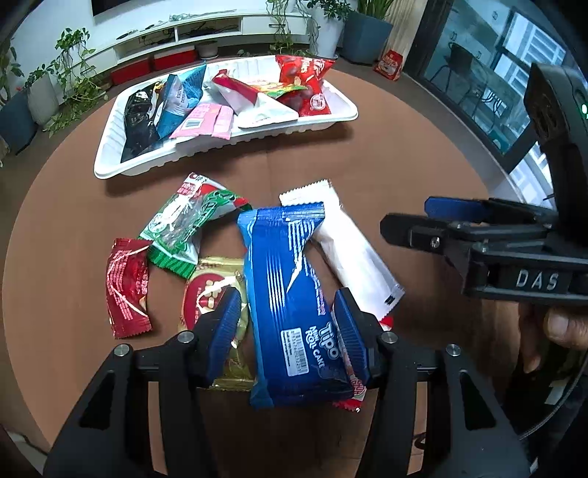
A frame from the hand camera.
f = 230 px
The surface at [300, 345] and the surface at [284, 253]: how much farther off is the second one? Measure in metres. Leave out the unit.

0.029

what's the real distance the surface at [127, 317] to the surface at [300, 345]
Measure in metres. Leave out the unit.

0.119

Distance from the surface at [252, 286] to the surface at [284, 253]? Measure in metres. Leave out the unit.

0.028

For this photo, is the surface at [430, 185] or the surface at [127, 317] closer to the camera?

surface at [127, 317]

